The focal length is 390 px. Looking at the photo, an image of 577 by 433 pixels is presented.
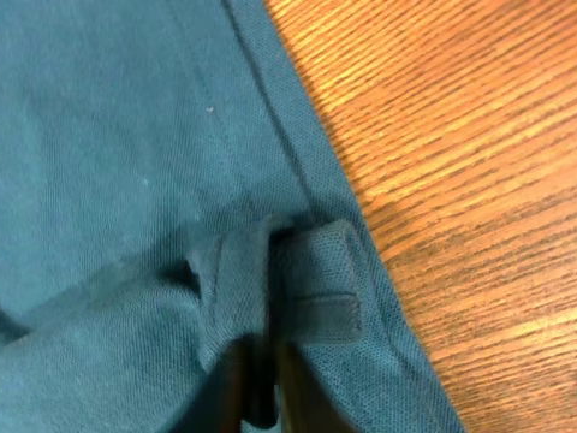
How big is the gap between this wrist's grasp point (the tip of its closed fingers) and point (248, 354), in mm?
6

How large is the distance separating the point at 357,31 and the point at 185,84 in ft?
0.202

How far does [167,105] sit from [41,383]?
13.0 centimetres

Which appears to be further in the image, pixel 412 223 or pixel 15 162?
pixel 15 162

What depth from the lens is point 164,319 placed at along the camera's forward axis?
0.140 m

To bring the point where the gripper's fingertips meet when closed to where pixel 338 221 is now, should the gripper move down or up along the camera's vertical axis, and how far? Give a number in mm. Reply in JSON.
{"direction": "up", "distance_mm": 33}

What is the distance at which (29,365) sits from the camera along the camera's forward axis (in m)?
0.161

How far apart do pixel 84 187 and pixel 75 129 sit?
0.024 metres

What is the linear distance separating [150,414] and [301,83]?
0.134m

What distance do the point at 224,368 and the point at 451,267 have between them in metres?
0.076

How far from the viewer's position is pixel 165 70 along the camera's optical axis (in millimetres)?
140

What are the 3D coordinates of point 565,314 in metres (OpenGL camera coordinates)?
(0.076, -0.027, -0.111)

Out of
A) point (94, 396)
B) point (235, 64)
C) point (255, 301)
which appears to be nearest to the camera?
point (255, 301)

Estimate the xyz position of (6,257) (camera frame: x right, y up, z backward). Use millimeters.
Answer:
(-127, -19, -168)

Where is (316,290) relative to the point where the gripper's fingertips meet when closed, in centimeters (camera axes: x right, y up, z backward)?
(1.4, 1.2, -2.3)

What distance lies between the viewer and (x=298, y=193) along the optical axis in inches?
5.01

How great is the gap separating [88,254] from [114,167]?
0.037m

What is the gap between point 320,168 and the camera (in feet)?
0.411

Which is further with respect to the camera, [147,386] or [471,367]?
[147,386]

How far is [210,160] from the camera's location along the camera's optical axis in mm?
136

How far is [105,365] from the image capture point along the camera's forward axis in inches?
5.89

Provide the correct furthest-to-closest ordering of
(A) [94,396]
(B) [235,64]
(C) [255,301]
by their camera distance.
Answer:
1. (A) [94,396]
2. (B) [235,64]
3. (C) [255,301]

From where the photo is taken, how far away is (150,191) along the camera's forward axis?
0.143m

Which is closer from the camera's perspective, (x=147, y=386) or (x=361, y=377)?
(x=361, y=377)

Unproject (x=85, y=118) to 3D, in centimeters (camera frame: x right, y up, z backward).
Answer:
(-8.1, 3.9, -15.1)

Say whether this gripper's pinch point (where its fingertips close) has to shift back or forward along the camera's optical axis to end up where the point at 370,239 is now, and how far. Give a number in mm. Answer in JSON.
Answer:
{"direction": "forward", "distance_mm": 27}

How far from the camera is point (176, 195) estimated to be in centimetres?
14.0
